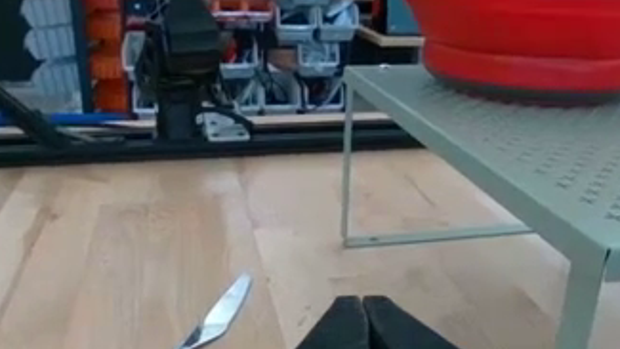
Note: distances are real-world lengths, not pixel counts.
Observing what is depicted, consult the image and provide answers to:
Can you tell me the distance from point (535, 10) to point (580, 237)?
16.8 centimetres

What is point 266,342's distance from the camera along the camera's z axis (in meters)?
0.40

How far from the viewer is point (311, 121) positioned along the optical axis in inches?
33.28

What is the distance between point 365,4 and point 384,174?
206.4 cm

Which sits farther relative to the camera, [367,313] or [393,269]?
[393,269]

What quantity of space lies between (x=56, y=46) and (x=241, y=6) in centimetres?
96.8

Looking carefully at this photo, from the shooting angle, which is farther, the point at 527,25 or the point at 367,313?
the point at 527,25

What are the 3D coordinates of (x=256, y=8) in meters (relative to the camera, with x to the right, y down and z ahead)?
(-0.208, -0.641, 2.425)

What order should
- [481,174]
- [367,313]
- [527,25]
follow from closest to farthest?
[367,313] < [481,174] < [527,25]

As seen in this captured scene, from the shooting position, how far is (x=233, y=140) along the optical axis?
759 mm

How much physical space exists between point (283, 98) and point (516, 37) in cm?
225.0

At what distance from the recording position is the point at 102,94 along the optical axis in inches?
113.68

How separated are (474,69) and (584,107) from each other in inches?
2.75

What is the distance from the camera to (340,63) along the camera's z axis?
8.147 feet

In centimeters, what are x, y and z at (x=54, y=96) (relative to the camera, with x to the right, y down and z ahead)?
(-120.2, -36.5, 288.5)

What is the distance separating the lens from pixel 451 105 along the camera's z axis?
36.5cm

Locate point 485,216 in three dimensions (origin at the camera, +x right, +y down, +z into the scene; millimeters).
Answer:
(170, 41, 595)

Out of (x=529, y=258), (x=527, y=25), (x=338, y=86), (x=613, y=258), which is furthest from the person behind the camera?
(x=338, y=86)

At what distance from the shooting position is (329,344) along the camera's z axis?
81 mm

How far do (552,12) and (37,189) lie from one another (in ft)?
1.75

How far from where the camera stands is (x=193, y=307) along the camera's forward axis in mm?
433

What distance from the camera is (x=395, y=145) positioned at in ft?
2.63

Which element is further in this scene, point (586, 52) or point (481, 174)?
point (586, 52)
